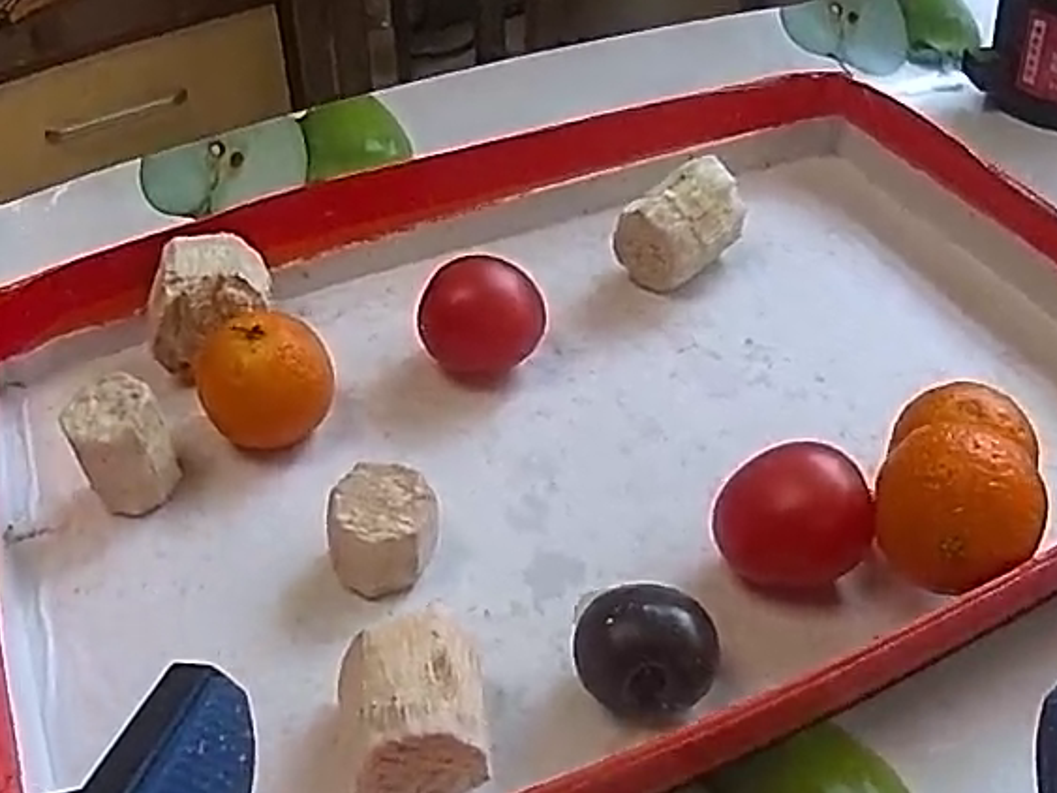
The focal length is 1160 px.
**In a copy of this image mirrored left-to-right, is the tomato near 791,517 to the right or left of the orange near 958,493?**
right

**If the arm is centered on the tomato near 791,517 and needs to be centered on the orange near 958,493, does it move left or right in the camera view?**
right

